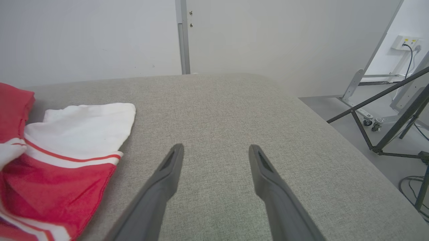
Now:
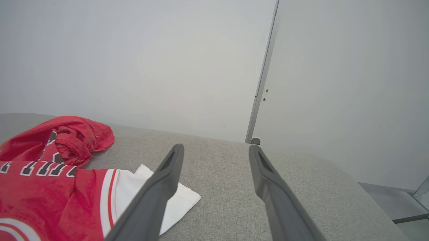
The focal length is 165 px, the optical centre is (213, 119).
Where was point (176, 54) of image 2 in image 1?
out of view
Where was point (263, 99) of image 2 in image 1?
[190, 25]
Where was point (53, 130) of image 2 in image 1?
out of view
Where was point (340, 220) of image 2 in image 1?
[260, 116]
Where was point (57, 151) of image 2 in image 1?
out of view
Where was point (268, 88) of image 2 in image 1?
[191, 10]
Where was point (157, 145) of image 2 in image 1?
[52, 94]
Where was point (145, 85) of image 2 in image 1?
[34, 34]
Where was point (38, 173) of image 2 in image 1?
out of view
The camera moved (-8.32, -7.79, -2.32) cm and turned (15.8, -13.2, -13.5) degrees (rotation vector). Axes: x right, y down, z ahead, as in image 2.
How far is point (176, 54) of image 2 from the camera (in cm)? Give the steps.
Same point in image 1: out of view, so can't triangulate
Estimated depth ~ 59.0 cm
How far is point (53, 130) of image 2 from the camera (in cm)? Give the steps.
Same point in image 1: out of view, so can't triangulate
Estimated depth ~ 26.7 cm
